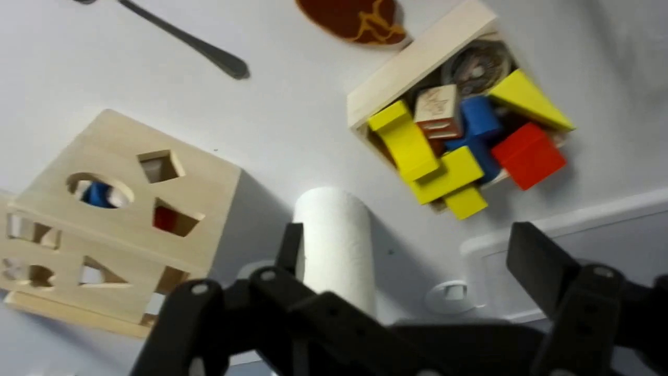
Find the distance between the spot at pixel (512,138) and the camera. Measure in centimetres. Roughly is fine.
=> About 30 centimetres from the camera.
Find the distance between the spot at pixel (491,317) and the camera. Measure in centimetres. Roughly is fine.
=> About 56 centimetres from the camera.
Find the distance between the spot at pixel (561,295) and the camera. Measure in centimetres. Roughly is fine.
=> About 13 centimetres from the camera.
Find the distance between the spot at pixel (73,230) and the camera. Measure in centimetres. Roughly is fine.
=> About 28 centimetres from the camera.
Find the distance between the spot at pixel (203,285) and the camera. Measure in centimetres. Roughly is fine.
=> About 11 centimetres from the camera.
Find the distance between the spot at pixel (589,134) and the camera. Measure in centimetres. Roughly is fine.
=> About 39 centimetres from the camera.
